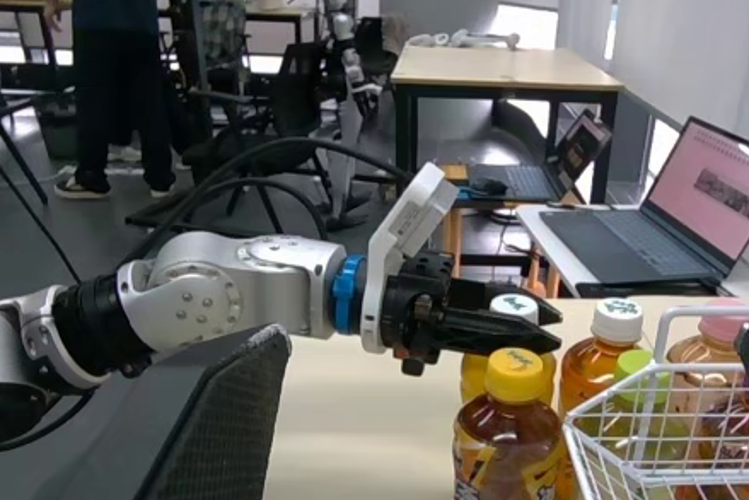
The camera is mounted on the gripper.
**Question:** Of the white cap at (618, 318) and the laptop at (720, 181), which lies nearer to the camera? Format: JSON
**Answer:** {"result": "white cap"}

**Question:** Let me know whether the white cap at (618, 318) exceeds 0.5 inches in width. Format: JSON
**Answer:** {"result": true}

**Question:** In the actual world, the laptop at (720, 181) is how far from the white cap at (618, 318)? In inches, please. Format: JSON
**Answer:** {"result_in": 34}

